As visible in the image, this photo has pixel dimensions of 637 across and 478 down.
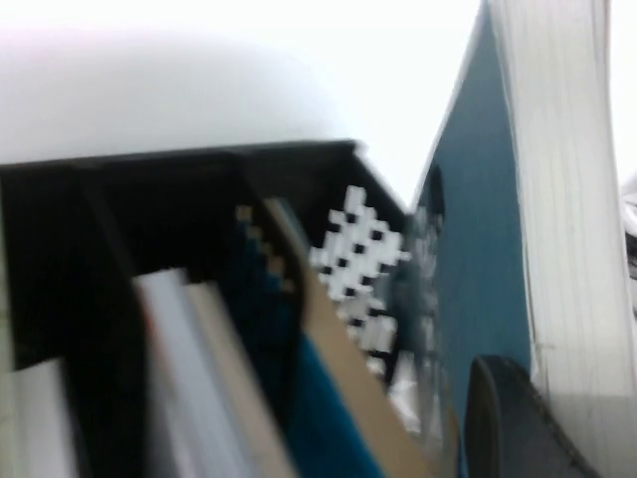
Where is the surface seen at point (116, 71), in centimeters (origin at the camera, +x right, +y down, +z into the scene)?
(-11.4, -10.1, 34.8)

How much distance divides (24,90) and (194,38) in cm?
10.0

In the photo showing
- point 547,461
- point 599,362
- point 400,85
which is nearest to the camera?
point 547,461

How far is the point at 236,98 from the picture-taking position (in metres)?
0.401

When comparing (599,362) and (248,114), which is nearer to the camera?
(599,362)

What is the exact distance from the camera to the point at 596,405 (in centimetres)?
10.3

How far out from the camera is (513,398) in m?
0.091

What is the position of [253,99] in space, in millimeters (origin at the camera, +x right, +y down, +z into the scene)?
(-42, -101, 409)

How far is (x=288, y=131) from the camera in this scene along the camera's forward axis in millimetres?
442

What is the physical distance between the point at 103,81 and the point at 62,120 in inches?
1.29

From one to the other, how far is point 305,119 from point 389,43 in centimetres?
8.2

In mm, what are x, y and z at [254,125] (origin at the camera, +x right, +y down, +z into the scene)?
(-42, -85, 423)

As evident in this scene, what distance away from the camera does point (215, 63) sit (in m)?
0.378

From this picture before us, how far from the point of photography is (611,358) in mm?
100

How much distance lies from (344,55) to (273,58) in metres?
0.057

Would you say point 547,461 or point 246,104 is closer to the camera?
point 547,461

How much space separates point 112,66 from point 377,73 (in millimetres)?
195

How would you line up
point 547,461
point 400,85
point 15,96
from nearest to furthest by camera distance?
point 547,461
point 15,96
point 400,85

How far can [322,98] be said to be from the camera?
17.34 inches

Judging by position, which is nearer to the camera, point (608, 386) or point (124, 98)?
point (608, 386)

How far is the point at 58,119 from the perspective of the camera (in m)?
0.346

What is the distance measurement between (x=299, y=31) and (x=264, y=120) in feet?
0.214

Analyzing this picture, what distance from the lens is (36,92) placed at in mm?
331
